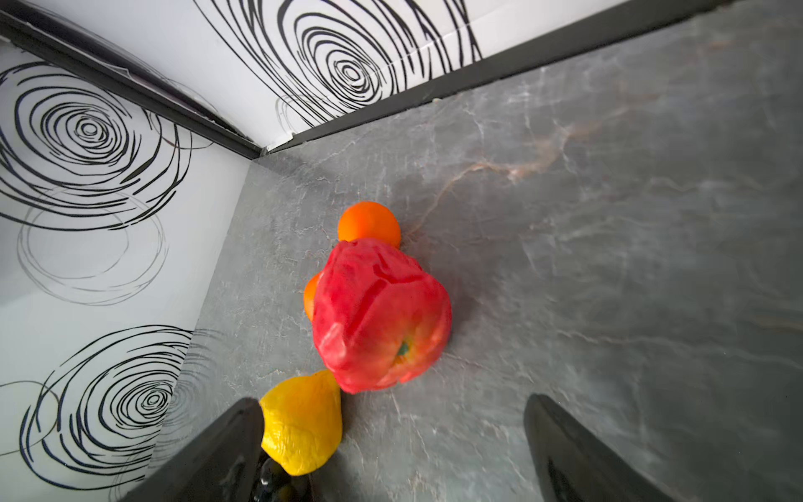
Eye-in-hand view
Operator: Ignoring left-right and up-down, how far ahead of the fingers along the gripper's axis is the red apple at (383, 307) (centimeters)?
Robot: Approx. 3.5 cm.
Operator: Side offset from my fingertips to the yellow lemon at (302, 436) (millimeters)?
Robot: 54 mm to the left, roughly.
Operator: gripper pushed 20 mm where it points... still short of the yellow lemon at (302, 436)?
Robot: Yep
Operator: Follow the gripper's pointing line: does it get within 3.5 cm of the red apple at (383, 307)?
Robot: Yep
